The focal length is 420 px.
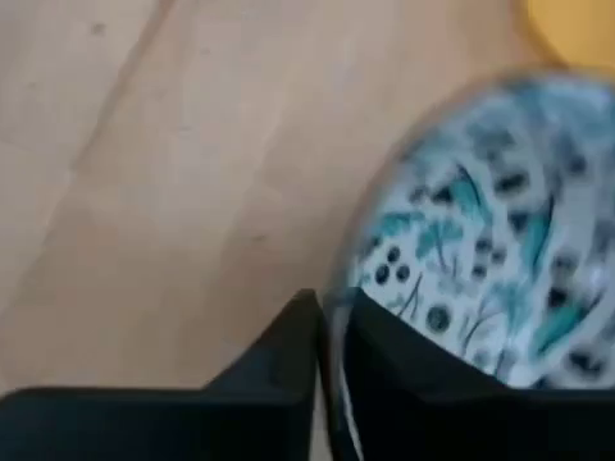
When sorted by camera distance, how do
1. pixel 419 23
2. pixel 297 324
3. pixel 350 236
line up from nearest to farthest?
pixel 297 324, pixel 350 236, pixel 419 23

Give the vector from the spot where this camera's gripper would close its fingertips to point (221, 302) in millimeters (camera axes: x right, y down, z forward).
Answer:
(-30, 2, 11)

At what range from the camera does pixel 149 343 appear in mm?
113

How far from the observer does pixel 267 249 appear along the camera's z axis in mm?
128

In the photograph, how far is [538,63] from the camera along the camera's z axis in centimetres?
17.8

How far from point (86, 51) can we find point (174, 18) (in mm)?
29

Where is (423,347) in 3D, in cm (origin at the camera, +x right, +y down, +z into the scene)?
(2.0, 2.0, 7.2)

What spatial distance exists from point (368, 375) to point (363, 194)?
2.96 inches

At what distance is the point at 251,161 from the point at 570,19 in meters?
0.127

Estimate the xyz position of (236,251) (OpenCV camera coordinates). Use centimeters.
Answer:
(-2.2, 0.6, 12.4)

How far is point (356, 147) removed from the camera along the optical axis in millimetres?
144

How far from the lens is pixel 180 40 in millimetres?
128

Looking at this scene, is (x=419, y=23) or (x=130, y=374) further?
(x=419, y=23)

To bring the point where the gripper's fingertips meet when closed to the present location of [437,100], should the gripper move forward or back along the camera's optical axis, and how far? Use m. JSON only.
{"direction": "forward", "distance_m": 0.049}

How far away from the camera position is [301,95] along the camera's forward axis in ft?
0.457

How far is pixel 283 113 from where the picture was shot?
0.136m

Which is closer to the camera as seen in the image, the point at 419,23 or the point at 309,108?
the point at 309,108

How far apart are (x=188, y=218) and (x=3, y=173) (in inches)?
1.98

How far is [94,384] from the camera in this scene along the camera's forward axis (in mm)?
106

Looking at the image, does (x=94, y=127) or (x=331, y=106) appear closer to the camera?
(x=94, y=127)

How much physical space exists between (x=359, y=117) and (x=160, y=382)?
0.346ft

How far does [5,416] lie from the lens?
34 millimetres

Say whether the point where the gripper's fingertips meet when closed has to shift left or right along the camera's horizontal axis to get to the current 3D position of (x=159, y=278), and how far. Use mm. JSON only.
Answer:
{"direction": "left", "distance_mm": 47}

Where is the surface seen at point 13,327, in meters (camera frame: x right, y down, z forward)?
(-0.076, 0.025, 0.102)

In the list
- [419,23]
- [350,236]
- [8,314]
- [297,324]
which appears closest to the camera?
[297,324]

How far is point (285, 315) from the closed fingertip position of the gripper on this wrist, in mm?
25
